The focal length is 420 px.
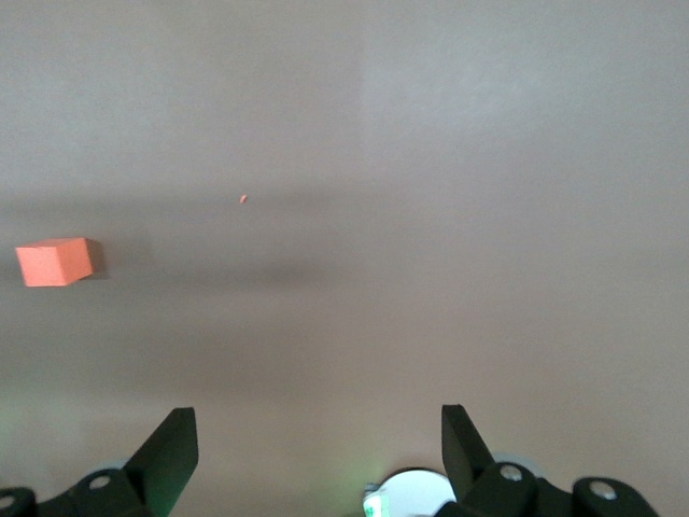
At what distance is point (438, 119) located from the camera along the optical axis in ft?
1.834

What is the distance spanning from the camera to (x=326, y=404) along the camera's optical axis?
2.330 ft

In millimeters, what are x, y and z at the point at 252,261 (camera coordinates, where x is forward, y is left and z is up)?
(645, 147, -2)

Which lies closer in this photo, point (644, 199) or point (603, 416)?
point (644, 199)

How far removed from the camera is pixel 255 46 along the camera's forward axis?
0.554 metres

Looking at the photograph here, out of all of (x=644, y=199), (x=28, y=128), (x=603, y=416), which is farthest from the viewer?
(x=603, y=416)

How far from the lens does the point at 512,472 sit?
0.102 m

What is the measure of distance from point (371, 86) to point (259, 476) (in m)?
0.699

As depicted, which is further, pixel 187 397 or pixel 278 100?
pixel 187 397

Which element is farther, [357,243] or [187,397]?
[187,397]

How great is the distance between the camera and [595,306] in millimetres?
615

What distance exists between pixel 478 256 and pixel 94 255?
60.3 centimetres

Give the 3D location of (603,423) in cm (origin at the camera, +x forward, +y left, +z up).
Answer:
(67.2, -41.7, -26.7)

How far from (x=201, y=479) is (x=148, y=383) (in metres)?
0.220

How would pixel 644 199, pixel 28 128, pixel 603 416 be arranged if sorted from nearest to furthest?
pixel 644 199, pixel 28 128, pixel 603 416

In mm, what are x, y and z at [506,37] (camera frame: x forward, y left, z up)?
(523, -202, 282)

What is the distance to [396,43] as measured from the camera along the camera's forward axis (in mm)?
537

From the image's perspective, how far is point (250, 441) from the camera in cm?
74.9

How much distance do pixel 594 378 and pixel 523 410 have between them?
121 mm

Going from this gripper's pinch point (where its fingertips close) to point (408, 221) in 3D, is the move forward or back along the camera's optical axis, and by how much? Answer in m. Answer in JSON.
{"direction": "forward", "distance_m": 0.441}

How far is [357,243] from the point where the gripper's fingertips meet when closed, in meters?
0.466

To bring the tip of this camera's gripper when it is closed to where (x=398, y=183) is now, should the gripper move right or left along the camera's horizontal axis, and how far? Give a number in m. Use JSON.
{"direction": "right", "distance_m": 0.084}

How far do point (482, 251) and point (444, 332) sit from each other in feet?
0.460

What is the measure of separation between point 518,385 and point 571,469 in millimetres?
192

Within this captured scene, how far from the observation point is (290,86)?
565 millimetres

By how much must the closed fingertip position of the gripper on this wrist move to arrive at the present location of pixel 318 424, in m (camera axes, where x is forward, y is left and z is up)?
(0.561, 0.040, -0.227)

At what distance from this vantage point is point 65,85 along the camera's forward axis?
591mm
